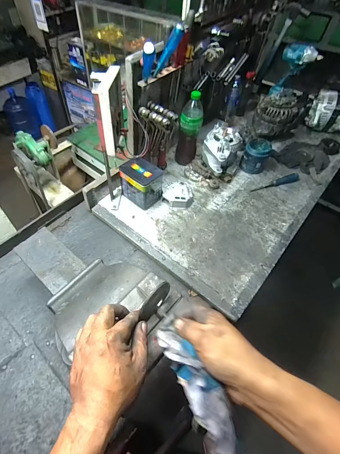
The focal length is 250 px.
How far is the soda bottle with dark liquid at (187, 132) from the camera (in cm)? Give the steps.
Edges: (195, 90), (185, 165)
Physical span across the line of sight ≈ 28.1 cm
Apparent span = √((195 − 185)² + (165 − 90)²) = 76 px
Depth = focal length × physical span ÷ apparent span = 250 × 28.1 ÷ 76 = 92.4 cm
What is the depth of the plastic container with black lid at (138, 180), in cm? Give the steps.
Edges: (140, 157), (140, 208)
Physical span across the line of sight ≈ 17.8 cm
Apparent span = 208 − 157 = 51 px
Depth = focal length × physical span ÷ apparent span = 250 × 17.8 ÷ 51 = 87.3 cm
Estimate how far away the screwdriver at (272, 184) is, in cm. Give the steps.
Edges: (251, 190), (299, 176)
Physical span across the line of sight ≈ 18.9 cm
Apparent span = √((299 − 251)² + (190 − 176)²) = 50 px
Depth = focal length × physical span ÷ apparent span = 250 × 18.9 ÷ 50 = 94.5 cm
